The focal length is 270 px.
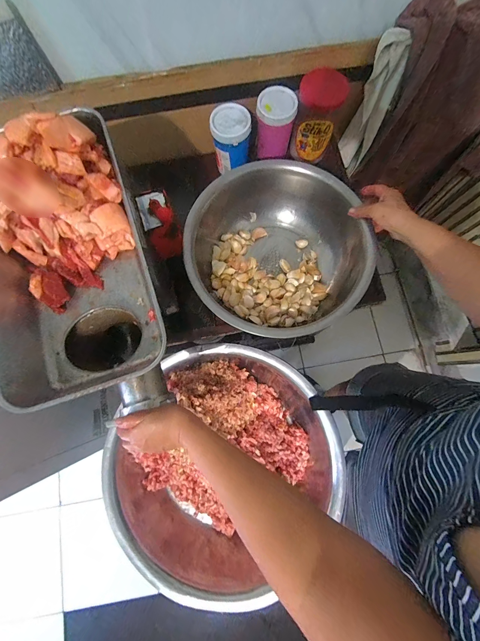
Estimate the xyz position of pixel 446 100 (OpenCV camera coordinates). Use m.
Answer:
(0.549, -0.585, 0.709)

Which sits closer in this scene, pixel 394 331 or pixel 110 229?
pixel 110 229

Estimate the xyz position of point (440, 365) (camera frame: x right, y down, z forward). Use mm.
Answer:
(874, 197, 1160)

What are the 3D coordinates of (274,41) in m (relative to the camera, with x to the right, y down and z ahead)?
(0.071, -0.577, 0.551)

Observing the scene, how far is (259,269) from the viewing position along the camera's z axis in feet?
2.12

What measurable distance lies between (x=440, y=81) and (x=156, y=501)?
1338mm

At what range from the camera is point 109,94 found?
55.5 cm

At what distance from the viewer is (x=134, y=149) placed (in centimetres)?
66.0

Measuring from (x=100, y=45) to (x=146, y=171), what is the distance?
25.7cm

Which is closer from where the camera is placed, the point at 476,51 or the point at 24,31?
the point at 24,31

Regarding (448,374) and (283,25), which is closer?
(283,25)

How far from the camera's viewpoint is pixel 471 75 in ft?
2.11

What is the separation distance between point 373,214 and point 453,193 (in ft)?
2.63

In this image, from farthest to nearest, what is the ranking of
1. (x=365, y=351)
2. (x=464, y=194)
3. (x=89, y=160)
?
(x=365, y=351)
(x=464, y=194)
(x=89, y=160)

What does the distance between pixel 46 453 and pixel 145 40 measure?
936 mm

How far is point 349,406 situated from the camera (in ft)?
1.83

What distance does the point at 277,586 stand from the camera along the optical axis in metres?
0.26

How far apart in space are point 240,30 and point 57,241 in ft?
1.81

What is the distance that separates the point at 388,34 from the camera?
1.733 feet

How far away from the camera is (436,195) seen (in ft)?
3.37

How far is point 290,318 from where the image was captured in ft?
1.84

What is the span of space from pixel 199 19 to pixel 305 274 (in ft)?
1.74

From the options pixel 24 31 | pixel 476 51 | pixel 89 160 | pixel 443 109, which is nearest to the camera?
pixel 89 160
